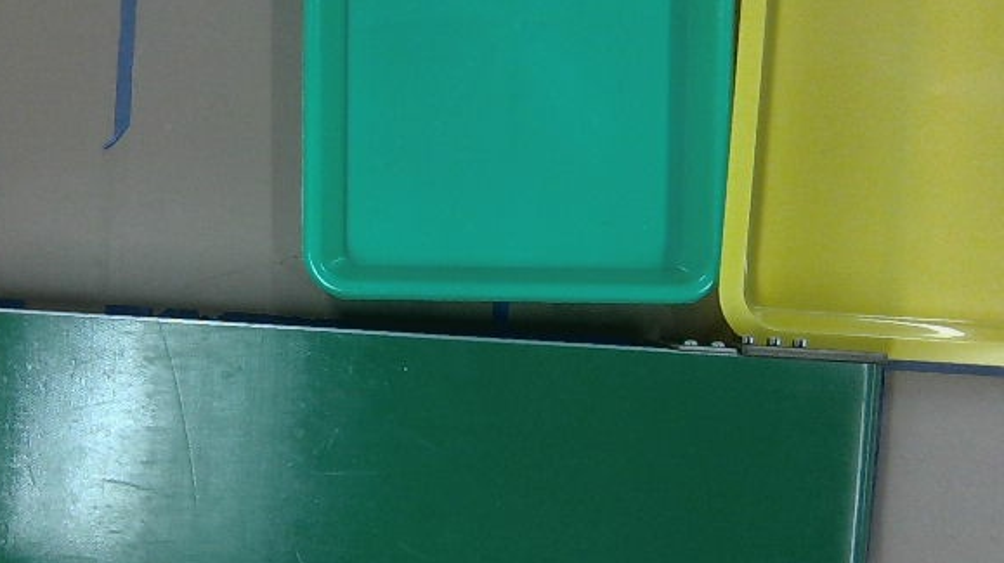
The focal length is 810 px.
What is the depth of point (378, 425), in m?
0.44
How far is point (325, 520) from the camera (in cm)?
44.8
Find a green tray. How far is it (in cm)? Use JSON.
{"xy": [515, 85], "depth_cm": 49.7}
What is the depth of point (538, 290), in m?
0.48
